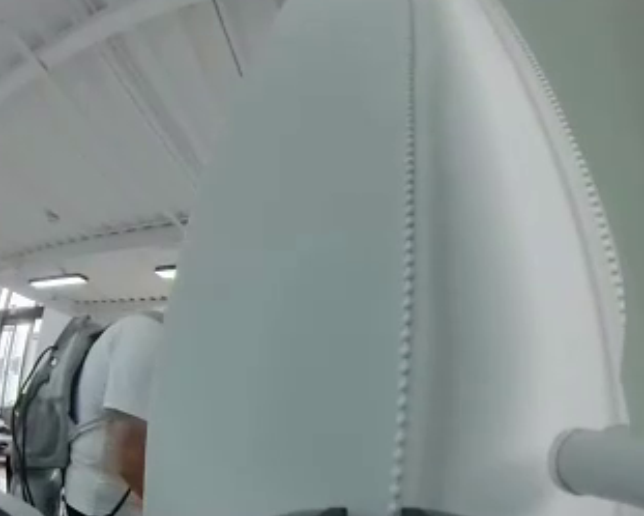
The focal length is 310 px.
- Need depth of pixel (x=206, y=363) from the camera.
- 135 mm
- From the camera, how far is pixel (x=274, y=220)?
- 163 mm
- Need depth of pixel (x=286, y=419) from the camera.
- 117 mm
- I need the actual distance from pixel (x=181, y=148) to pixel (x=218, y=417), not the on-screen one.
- 2569 mm
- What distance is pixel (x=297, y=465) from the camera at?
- 108 mm
